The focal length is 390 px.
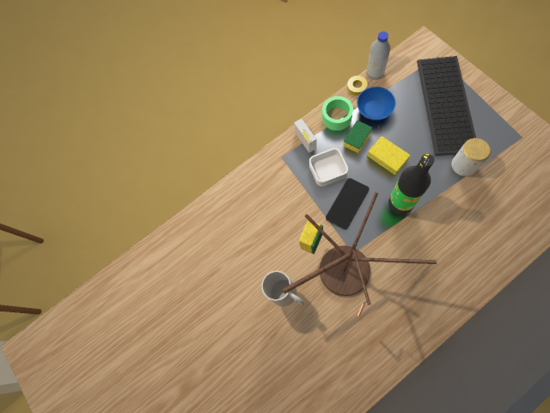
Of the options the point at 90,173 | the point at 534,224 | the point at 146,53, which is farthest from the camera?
the point at 146,53

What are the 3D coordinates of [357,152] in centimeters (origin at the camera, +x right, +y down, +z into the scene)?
(26.3, -17.2, 124.5)

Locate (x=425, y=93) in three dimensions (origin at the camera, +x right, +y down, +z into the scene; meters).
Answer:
(0.496, -0.371, 1.275)

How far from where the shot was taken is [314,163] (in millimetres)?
1248

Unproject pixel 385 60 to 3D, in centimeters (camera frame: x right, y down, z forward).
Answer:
(35.4, -46.7, 124.4)

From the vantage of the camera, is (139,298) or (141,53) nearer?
(139,298)

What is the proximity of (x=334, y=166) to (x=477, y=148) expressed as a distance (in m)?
0.408

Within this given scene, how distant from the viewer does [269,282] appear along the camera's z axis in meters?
1.018

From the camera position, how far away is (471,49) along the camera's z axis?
2.238m

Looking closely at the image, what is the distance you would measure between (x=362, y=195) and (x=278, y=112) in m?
1.189

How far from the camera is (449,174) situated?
1193 millimetres

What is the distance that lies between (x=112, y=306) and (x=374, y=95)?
1.067 m

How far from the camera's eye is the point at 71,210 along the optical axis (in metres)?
2.169

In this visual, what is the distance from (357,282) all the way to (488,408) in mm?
571

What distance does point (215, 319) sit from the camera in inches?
44.35

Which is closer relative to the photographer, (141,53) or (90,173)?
(90,173)

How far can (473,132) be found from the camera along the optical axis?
3.981ft

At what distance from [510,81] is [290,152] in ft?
5.280

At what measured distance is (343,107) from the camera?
1298 millimetres

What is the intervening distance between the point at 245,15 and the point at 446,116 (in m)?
1.733

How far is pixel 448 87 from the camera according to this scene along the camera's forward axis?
127.1cm

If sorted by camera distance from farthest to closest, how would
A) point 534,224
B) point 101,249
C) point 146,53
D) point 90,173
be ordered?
1. point 146,53
2. point 90,173
3. point 101,249
4. point 534,224
